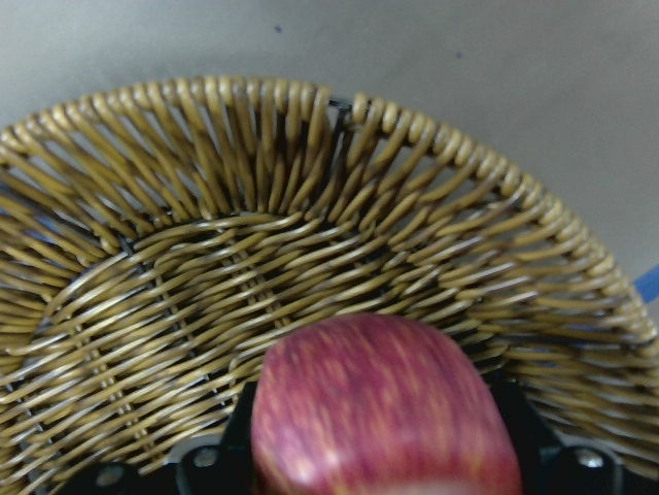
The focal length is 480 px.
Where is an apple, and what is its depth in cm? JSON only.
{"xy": [372, 404], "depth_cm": 11.6}
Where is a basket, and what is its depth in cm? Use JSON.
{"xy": [191, 219], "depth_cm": 15.8}
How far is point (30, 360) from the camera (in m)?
0.164
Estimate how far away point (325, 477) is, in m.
0.109
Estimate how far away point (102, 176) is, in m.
0.141
